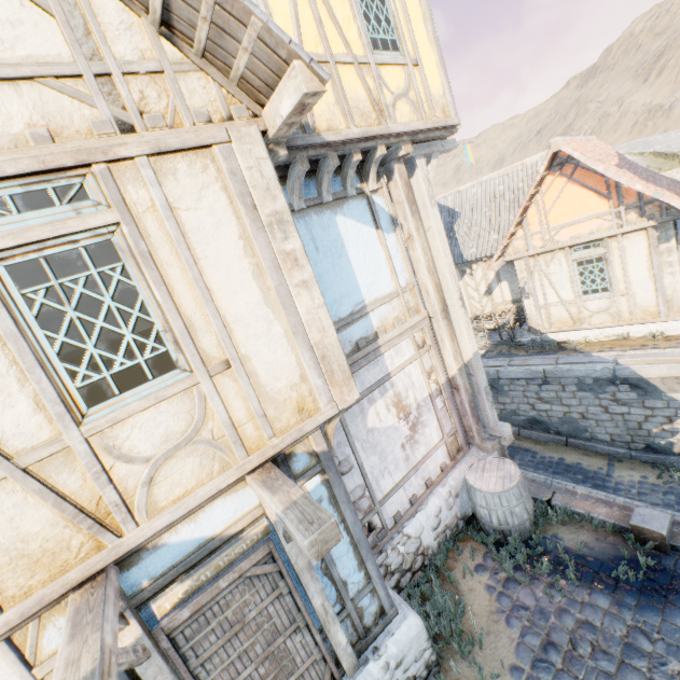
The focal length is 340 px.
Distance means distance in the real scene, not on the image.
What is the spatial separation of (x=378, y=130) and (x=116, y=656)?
20.0 ft

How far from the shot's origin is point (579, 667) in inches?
166

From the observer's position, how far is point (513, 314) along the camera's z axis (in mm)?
14444

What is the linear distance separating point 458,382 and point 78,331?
19.9 ft

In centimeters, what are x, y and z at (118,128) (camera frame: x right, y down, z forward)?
(-186, -177, 288)

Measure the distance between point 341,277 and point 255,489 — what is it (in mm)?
3288

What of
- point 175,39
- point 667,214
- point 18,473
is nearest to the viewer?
point 18,473

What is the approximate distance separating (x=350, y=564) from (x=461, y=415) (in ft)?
12.8

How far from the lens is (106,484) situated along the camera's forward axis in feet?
8.84

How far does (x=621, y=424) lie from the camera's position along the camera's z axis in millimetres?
10385

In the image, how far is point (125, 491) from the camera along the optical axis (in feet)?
9.17

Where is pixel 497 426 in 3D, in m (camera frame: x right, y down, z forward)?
(3.38, 1.85, 7.42)

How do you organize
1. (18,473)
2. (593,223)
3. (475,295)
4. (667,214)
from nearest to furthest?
(18,473)
(667,214)
(593,223)
(475,295)

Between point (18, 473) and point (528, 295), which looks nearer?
point (18, 473)

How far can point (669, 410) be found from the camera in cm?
950

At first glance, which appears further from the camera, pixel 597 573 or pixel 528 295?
pixel 528 295

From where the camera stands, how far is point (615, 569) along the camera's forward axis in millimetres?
5062

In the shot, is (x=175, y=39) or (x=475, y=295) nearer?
(x=175, y=39)

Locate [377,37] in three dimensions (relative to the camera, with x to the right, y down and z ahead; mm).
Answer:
(560, -4487, 5104)

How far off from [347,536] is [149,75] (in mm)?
5155

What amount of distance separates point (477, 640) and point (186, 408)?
5.01 m

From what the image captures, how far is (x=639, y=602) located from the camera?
15.1 feet

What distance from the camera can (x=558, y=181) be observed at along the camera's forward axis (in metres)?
10.4
